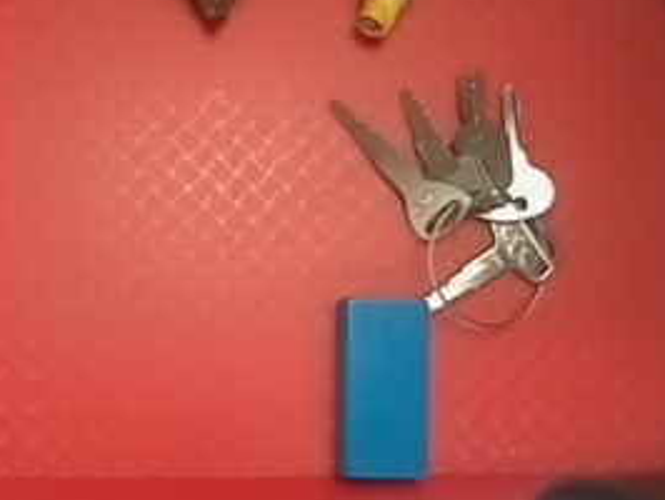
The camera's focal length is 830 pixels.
1. quick q: the blue block at (383,386) under 0.46 m from the cam? Yes or no?
Yes.
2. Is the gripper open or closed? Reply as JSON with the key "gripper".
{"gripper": "open"}
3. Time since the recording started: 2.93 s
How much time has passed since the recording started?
2.93 s
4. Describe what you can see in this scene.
A bunch of metal keys on a ring lies next to a blue rectangular block on a red surface with a woven-looking pattern. Two tips, one dark and one yellow, poke in at the top edge. A dark shape is partly visible at the bottom right corner.
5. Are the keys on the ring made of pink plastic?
No, the keys are silvery metal.
